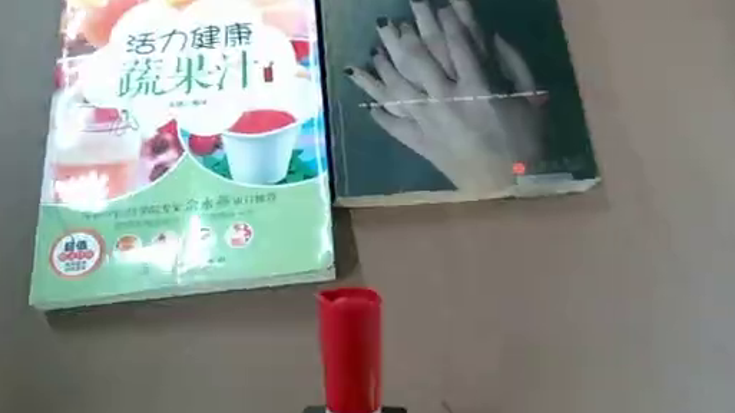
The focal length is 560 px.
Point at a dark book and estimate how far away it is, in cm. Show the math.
Position in the image: (452, 88)
Opposite edges: (327, 75), (569, 56)
Apparent span = sqrt((569 - 327)^2 + (75 - 56)^2) = 243 px
Actual span: about 16.1 cm
Distance from the camera = focal length * actual span / apparent span = 560 * 16.1 / 243 = 37.1 cm
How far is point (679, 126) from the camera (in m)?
0.365
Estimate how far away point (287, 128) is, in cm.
34.1
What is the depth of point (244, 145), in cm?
33.7
